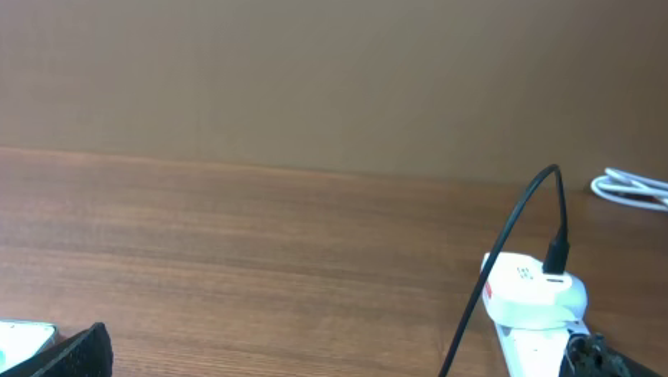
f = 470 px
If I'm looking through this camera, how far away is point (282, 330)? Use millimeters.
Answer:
In this image, the depth of point (282, 330) is roughly 363 mm.
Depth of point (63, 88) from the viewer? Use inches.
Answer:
Point (63, 88) is at a depth of 25 in.
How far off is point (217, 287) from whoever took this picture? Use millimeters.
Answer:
Point (217, 287) appears at a camera distance of 407 mm.
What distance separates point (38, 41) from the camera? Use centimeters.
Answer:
In this image, the depth of point (38, 41) is roughly 60 cm.
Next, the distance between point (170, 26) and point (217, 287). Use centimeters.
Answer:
The distance from point (170, 26) to point (217, 287) is 35 cm.
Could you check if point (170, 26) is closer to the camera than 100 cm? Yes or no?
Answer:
yes
